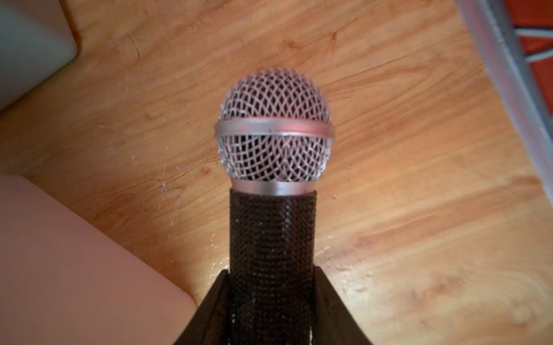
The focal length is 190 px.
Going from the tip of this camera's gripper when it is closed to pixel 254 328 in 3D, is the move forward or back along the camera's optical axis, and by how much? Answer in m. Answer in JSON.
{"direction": "back", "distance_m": 0.034}

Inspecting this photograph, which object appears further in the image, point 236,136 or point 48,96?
point 48,96

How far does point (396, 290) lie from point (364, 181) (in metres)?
0.093

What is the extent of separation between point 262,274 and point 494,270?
0.215 metres

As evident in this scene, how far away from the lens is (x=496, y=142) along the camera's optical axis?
0.161m

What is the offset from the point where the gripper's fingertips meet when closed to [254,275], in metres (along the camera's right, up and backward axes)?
(-0.006, 0.016, 0.027)

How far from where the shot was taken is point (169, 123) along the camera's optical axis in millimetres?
200

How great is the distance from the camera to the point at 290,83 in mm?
68

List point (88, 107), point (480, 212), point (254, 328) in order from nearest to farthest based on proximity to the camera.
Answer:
1. point (254, 328)
2. point (480, 212)
3. point (88, 107)

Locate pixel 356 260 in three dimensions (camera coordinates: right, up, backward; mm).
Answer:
(77, -78, -174)

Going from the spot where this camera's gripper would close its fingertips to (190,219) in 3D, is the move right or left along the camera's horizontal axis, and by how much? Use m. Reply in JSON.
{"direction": "left", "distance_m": 0.082}

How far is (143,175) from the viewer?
203mm

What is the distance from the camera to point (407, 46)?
17.1 centimetres

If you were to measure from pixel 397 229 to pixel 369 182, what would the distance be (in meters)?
0.045

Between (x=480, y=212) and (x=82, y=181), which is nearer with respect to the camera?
(x=480, y=212)

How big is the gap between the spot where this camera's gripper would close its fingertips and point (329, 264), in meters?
0.102

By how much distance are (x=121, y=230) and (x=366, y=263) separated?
24.7 cm

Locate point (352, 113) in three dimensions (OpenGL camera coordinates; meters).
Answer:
(0.074, 0.047, -0.176)

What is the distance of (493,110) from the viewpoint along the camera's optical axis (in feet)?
0.531

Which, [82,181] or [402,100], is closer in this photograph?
[402,100]

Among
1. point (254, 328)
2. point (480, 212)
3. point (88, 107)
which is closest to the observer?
point (254, 328)

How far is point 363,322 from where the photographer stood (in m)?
0.173

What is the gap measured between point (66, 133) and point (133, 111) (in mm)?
86

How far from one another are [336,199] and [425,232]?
7.9 centimetres

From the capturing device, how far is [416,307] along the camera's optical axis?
0.167m

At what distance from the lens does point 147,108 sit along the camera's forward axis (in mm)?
203

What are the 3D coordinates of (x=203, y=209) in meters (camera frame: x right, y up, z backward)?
(-0.068, -0.038, -0.194)
